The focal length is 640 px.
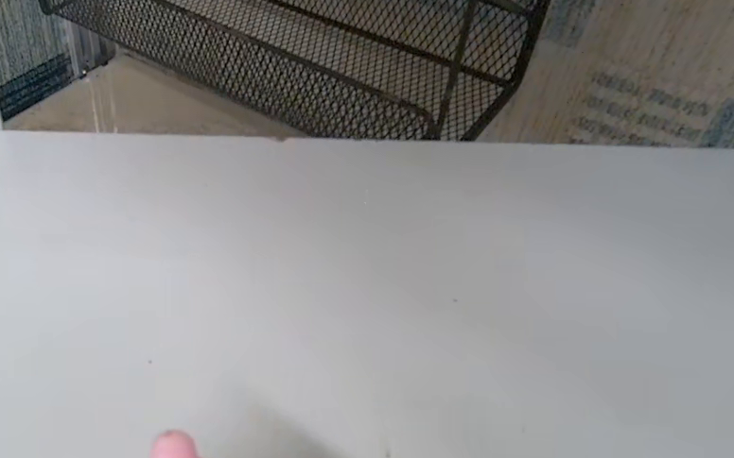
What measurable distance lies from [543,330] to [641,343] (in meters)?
0.024

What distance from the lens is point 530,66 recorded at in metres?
0.474

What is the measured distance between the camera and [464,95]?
445 mm

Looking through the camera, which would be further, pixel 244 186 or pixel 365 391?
pixel 244 186

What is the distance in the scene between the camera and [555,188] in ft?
0.757

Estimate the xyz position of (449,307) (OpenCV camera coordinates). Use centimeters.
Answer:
(2.0, 2.1, 18.3)

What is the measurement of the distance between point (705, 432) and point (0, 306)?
17.7 cm

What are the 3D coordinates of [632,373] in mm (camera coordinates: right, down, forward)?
(63, 35, 177)

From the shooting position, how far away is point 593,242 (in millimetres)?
213

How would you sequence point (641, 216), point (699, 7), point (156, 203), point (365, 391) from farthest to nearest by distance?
point (699, 7)
point (641, 216)
point (156, 203)
point (365, 391)

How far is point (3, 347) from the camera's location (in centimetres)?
14.6

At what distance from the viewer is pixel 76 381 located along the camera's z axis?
14.4cm

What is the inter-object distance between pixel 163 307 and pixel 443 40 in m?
0.338

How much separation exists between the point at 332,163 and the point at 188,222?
5.5cm

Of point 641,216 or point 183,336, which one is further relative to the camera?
point 641,216

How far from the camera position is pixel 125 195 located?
0.650 ft

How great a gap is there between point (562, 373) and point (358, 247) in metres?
0.063

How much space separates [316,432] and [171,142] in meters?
0.120

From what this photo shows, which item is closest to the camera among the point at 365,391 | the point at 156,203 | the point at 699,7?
the point at 365,391

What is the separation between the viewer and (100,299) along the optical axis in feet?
0.539

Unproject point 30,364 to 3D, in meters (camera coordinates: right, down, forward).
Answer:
(-0.085, 0.032, 0.145)

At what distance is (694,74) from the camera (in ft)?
1.432
